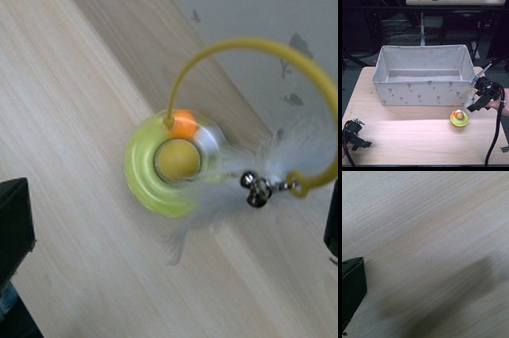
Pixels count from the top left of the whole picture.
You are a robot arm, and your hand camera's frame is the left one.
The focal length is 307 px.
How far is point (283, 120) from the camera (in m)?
0.247
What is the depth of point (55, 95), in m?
0.308
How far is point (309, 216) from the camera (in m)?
0.279
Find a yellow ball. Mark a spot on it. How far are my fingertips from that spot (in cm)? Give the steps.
Where the fingertips would meet: at (176, 186), depth ~ 11.2 cm
Yellow ball: at (178, 158), depth ~ 23.1 cm
Ahead = object depth - fingertip depth = 23.1 - 11.2 = 11.9 cm
Right of the fingertips ~ 1.1 cm
Down from the fingertips ~ -1.4 cm
Distance = sqrt(ahead**2 + right**2 + down**2) = sqrt(11.9**2 + 1.1**2 + (-1.4)**2) = 12.0 cm
